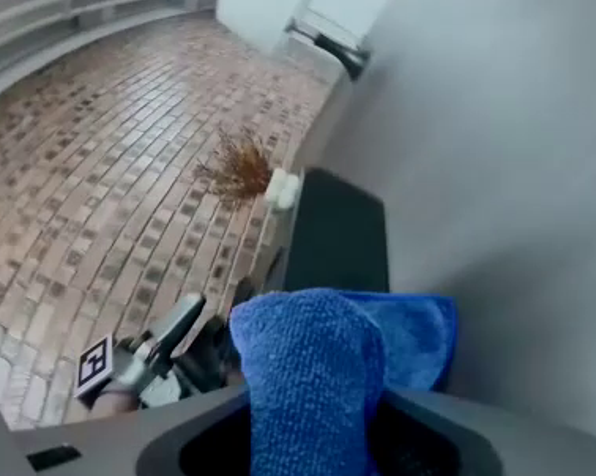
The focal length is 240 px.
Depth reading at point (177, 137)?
I'd say 0.97m.
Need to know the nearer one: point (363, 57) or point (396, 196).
The closer one is point (396, 196).
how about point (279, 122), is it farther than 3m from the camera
No.
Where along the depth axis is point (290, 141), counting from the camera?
I'd say 1.31m.
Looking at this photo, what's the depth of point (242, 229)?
That's 0.86m.
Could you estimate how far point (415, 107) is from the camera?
The depth is 0.23m.
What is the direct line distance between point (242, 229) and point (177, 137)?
It comes to 0.53m.
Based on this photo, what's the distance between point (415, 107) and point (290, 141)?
1.16m
